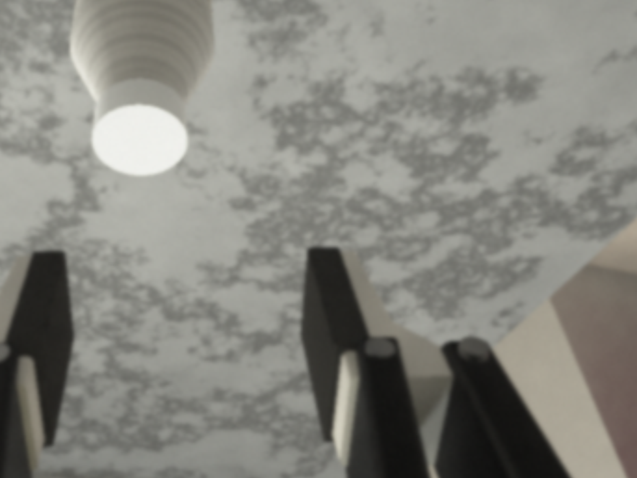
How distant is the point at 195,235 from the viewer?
51.2 cm

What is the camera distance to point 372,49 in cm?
41.1

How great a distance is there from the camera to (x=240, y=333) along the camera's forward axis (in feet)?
2.025

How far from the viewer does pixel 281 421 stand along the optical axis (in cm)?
74.9

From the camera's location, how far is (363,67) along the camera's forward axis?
420mm

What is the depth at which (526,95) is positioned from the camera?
456 mm

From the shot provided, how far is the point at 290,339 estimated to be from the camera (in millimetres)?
633

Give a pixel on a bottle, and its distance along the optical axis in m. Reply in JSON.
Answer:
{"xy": [143, 10], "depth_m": 0.234}
